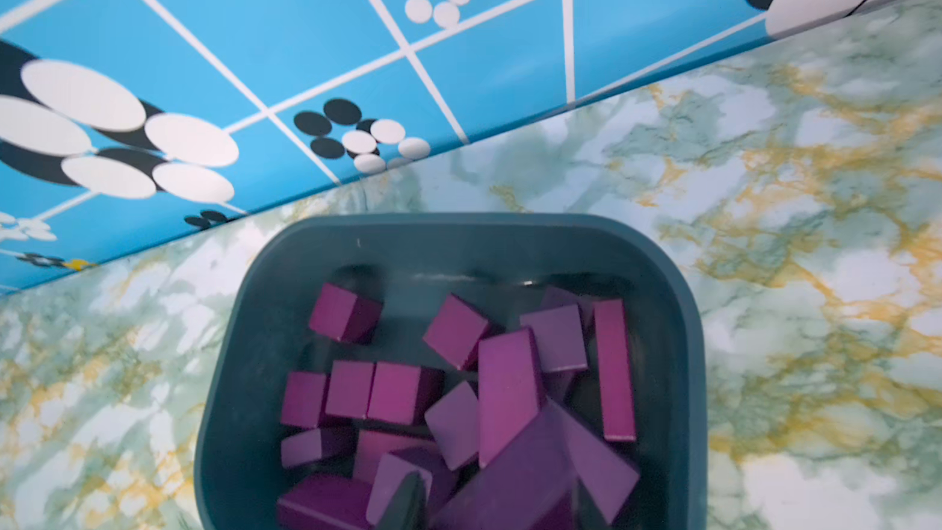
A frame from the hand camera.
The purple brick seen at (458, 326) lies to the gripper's left.
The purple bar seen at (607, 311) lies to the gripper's right.
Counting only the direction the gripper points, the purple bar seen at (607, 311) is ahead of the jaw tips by 10.2 cm.
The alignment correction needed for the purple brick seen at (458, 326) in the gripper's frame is 1.2 cm left and 3.7 cm down.
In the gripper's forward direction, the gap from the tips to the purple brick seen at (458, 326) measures 11.8 cm.
